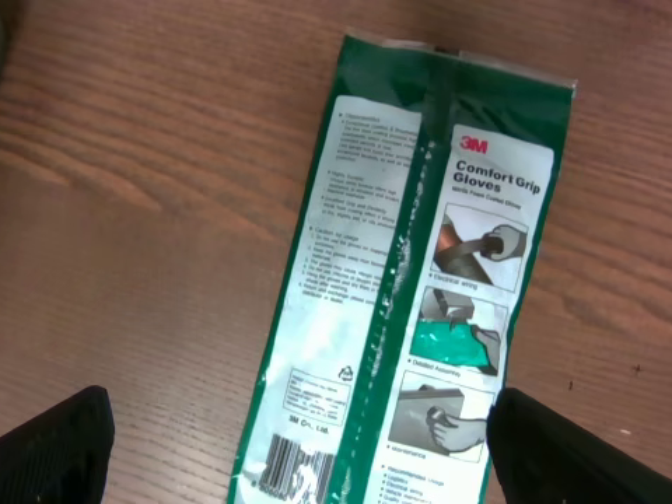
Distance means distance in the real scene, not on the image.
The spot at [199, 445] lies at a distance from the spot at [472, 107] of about 25.2 cm.
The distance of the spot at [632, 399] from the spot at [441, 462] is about 11.6 cm.
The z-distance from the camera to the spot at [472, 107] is 26.9 cm.
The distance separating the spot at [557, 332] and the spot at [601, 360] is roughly 2.9 cm.
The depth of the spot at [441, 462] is 24.8 cm.
